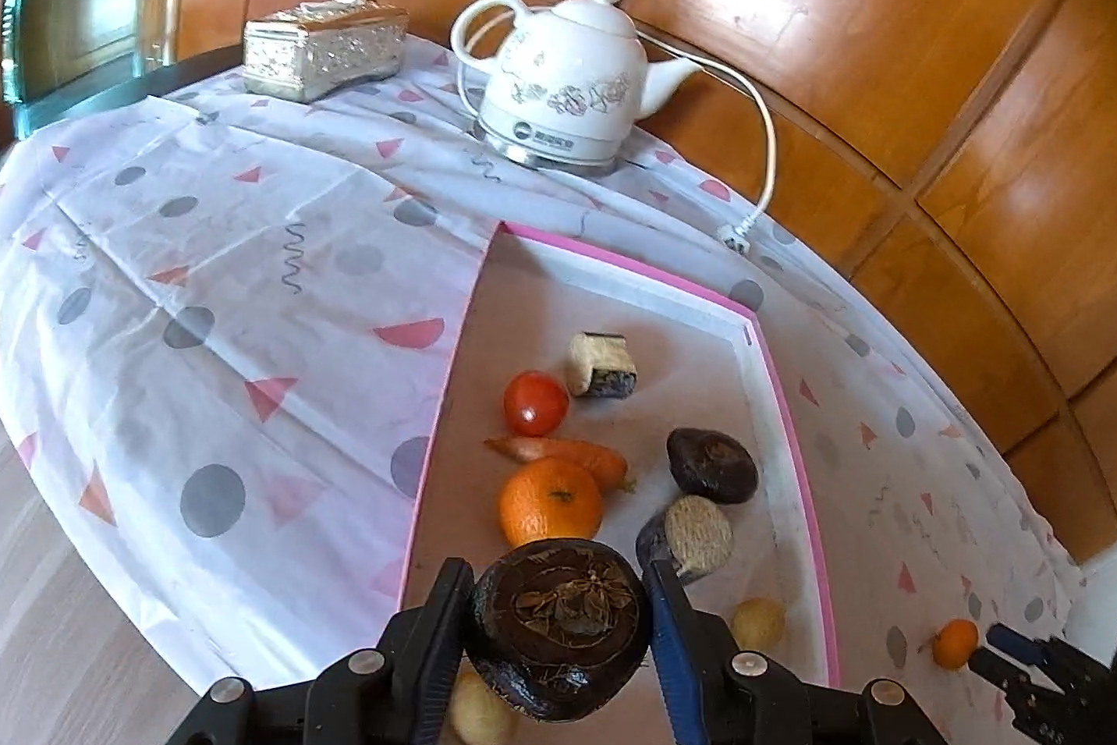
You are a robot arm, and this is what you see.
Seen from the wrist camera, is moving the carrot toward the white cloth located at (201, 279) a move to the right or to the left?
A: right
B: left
B
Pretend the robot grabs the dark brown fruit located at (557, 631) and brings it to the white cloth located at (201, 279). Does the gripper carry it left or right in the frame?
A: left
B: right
A
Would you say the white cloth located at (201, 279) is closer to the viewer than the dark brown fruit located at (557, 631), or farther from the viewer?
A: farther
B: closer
A
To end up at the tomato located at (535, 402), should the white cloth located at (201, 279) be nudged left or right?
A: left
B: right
B
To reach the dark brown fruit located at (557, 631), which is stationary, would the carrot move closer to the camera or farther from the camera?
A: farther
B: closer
B
